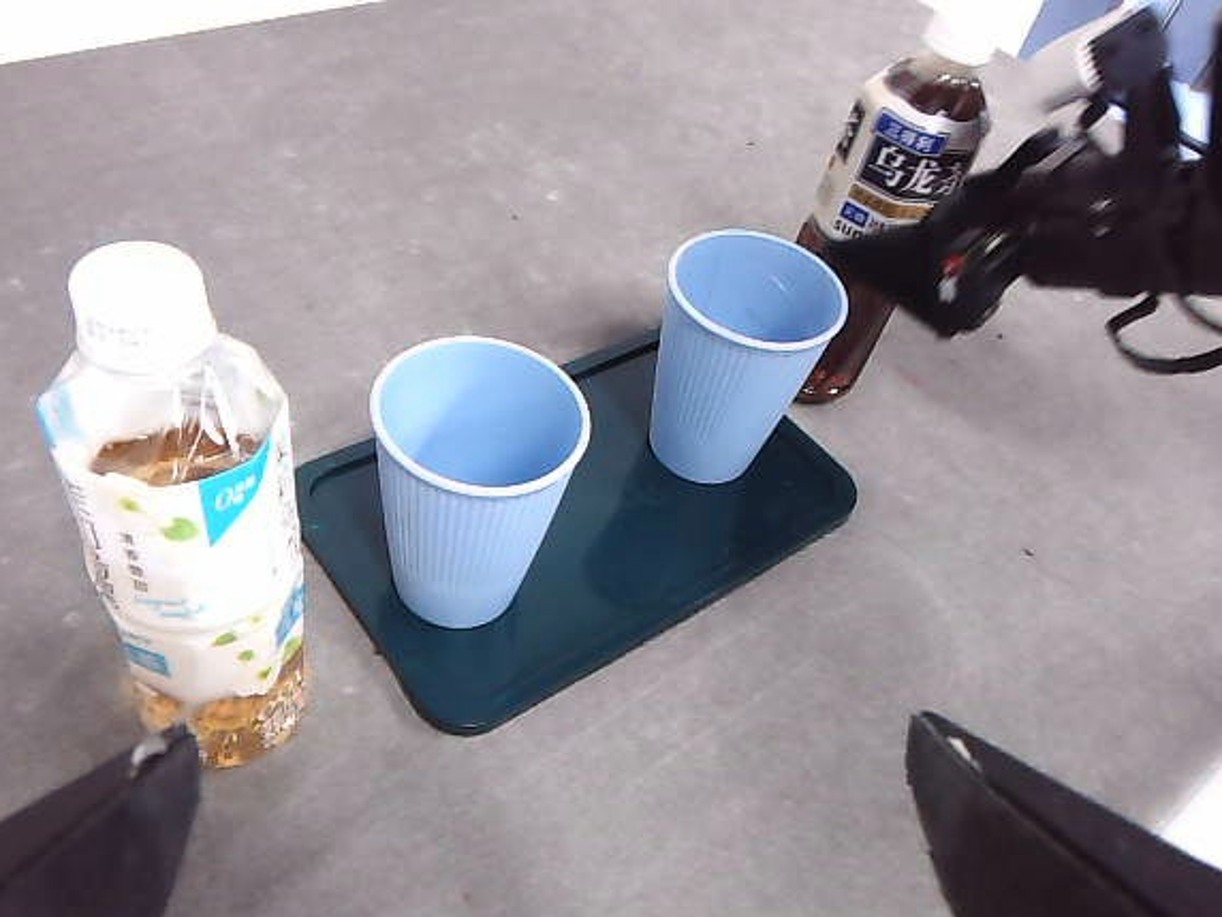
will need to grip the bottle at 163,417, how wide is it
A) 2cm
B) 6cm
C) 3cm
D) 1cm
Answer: B
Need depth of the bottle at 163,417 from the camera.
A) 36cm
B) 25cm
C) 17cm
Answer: B
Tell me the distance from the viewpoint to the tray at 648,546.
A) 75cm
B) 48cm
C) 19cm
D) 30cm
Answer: B
